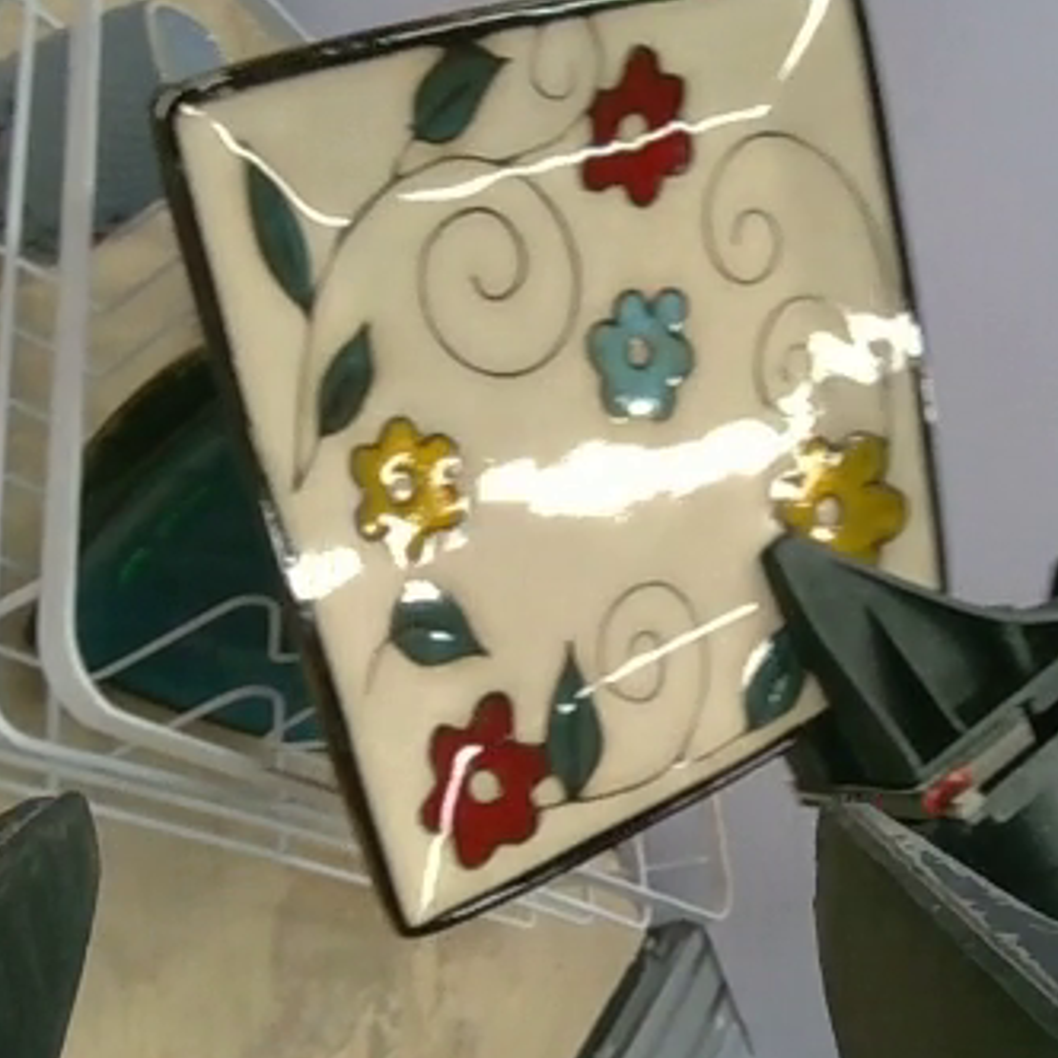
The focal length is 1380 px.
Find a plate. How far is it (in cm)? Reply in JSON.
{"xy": [533, 208], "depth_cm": 33.4}
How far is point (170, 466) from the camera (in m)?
0.393
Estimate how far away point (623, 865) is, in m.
0.846
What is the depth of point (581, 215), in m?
0.342
